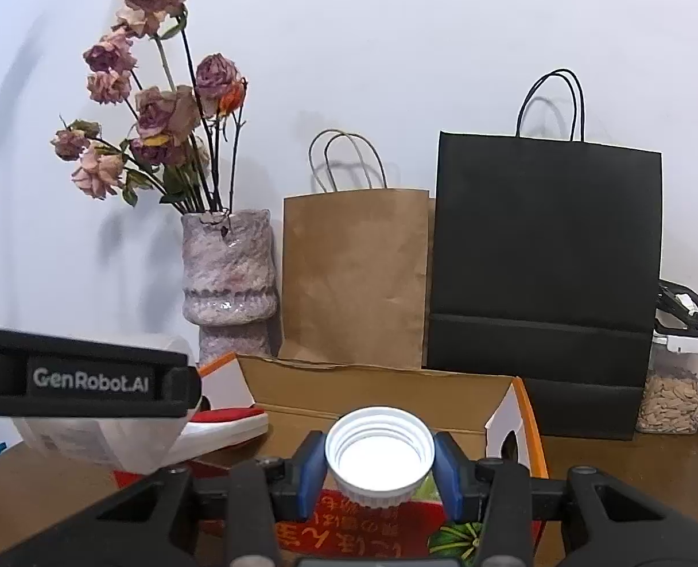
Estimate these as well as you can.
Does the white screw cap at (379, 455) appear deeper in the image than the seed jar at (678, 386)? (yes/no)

no

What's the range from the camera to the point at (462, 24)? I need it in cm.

49.3 cm

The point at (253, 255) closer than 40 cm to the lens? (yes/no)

no

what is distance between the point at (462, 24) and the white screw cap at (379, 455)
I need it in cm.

56.8 cm

